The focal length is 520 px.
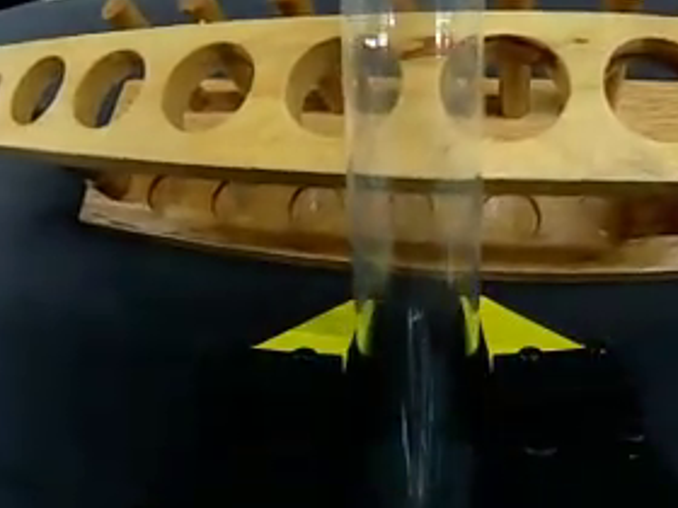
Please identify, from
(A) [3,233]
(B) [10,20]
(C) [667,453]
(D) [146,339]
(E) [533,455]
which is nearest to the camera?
(E) [533,455]

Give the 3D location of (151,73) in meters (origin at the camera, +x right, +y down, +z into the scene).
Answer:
(-0.044, -0.038, 0.107)

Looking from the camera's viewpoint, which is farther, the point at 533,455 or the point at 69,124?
the point at 69,124

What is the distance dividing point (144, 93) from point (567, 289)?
129mm

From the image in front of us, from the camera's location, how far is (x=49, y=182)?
220mm

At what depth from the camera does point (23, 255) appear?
0.699 ft

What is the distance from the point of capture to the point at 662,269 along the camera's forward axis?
130 mm

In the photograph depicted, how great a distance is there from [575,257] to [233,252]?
0.112 m

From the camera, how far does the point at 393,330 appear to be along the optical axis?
9.2 cm

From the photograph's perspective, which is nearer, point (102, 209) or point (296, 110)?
point (296, 110)

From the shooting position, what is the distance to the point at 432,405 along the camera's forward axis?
94 millimetres

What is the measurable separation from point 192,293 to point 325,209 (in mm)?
60

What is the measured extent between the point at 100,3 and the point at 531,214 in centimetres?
25.7

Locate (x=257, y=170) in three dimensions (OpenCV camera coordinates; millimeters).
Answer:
(-15, -15, 94)

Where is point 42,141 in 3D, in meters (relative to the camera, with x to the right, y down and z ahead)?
(-0.077, -0.023, 0.113)

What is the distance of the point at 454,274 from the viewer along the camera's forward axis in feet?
0.284

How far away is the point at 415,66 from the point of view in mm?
75

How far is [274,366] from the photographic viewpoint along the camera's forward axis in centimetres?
9.1

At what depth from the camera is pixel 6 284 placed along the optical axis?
212 mm

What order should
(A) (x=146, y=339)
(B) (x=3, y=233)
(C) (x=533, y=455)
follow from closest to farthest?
(C) (x=533, y=455) → (A) (x=146, y=339) → (B) (x=3, y=233)

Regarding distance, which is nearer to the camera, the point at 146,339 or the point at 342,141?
the point at 342,141

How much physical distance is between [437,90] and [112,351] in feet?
0.545

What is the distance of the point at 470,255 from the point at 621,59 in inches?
1.85
